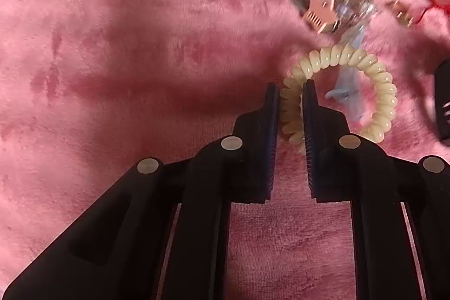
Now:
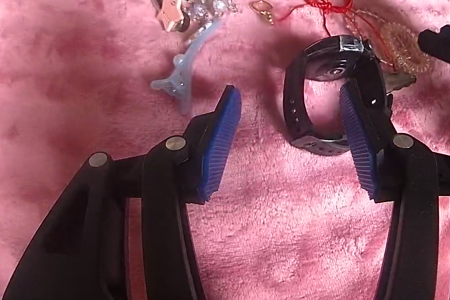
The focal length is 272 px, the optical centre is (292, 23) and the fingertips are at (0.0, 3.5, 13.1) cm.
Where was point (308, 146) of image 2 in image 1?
out of view
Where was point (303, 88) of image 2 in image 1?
out of view
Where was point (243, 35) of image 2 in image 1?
[388, 37]
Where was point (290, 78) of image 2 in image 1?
[440, 82]
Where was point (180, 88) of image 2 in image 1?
[350, 96]
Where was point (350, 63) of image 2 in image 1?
out of view
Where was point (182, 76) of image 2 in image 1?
[350, 83]
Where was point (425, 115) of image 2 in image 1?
out of view
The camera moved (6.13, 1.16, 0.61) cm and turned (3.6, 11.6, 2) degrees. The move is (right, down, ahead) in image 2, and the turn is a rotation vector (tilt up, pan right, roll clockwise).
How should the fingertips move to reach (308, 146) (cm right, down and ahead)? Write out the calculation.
Match in image 1: out of view, so can't triangulate
Depth by eye ≈ 12.7 cm
Right of the camera ≈ 0.8 cm
Down from the camera ≈ 6.2 cm
Offset = (right, down, depth) − fingertips = (0.8, 6.2, 12.7) − (0.0, 3.5, 13.1) = (0.8, 2.7, -0.4) cm
Between the fingers? no
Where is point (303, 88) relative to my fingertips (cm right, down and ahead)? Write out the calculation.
Match in image 1: out of view, so can't triangulate
Depth by eye ≈ 13.3 cm
Right of the camera = (x − centre x) × depth ÷ focal length = (303 − 292) × 13.3 ÷ 272 = 0.5 cm
Down from the camera = (y − centre y) × depth ÷ focal length = (88 − 23) × 13.3 ÷ 272 = 3.2 cm
Offset = (right, down, depth) − fingertips = (0.5, 3.2, 13.3) − (0.0, 3.5, 13.1) = (0.5, -0.3, 0.2) cm
Between the fingers? yes
